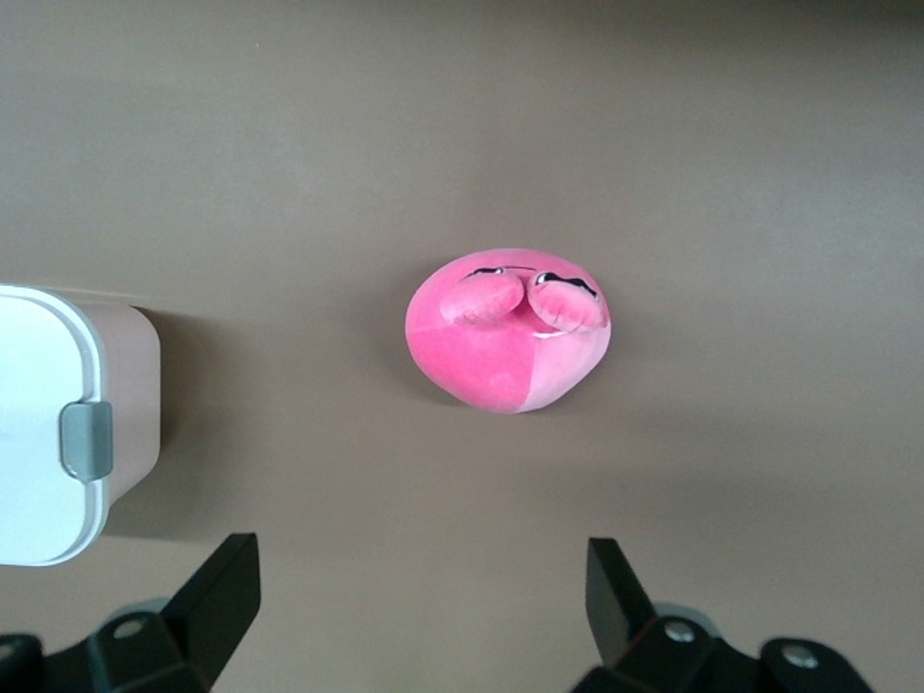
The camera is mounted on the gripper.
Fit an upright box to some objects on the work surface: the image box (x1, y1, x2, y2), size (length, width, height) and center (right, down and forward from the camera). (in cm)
- pink plush toy: [406, 248, 611, 413], [15.9, 13.4, 19.6], [3.5, -1.5, 48.2] cm

